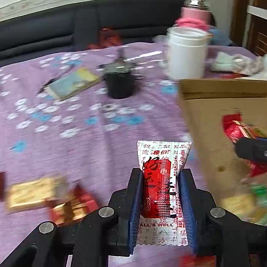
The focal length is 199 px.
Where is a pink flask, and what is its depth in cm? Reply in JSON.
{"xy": [195, 10], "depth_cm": 42.3}
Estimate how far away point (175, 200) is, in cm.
10.7
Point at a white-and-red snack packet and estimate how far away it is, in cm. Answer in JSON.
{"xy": [161, 184], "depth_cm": 11.3}
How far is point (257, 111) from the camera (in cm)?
33.4
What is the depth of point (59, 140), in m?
0.27
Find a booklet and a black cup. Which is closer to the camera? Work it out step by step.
Booklet: at (76, 83), depth ≈ 39.7 cm
Black cup: at (119, 83), depth ≈ 35.0 cm
Depths: 35.0 < 39.7
Answer: black cup
